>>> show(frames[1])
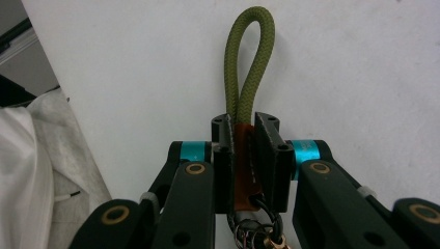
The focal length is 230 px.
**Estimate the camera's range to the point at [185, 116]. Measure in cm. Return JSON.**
{"value_cm": 13.8}

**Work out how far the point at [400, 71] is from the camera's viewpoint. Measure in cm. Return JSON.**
{"value_cm": 11.6}

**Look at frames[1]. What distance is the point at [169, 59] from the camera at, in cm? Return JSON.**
{"value_cm": 15.1}

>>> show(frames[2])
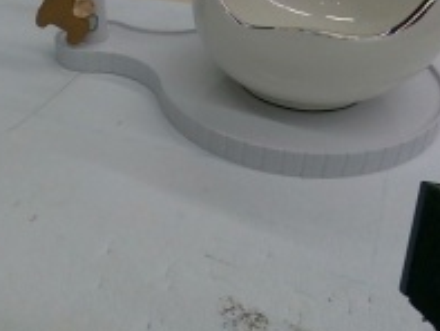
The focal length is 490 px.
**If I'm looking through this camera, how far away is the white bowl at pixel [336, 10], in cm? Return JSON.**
{"value_cm": 31.2}

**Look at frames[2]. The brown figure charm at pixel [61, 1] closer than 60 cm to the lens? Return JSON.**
{"value": true}

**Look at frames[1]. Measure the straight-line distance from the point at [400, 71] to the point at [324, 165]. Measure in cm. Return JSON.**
{"value_cm": 8.5}

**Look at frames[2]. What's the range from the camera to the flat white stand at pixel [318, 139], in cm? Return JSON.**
{"value_cm": 26.5}

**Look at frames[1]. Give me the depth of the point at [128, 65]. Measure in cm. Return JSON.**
{"value_cm": 15.8}

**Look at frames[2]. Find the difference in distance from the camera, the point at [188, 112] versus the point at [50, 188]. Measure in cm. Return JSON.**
{"value_cm": 3.7}

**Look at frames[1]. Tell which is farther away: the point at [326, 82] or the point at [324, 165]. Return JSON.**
{"value": "point at [326, 82]"}

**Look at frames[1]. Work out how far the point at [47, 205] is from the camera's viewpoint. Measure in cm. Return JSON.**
{"value_cm": 20.1}

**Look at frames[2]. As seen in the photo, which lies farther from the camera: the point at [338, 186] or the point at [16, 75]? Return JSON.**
{"value": "point at [16, 75]"}

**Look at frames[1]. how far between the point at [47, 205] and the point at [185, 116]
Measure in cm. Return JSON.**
{"value_cm": 16.8}

